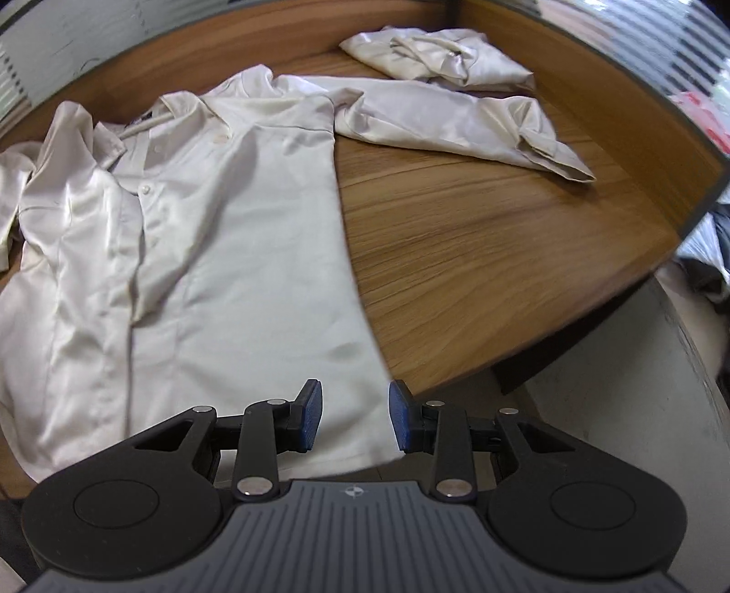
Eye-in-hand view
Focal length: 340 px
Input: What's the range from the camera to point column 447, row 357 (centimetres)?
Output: I'd estimate 23.6 centimetres.
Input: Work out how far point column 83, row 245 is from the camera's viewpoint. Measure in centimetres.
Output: 30.6 centimetres or so.
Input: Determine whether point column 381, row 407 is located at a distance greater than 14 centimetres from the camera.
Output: yep
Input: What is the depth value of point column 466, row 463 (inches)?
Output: Approximately 2.5 inches.
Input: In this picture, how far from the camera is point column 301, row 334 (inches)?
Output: Close to 9.7 inches.
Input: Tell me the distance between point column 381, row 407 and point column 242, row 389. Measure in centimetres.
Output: The distance is about 9.9 centimetres.
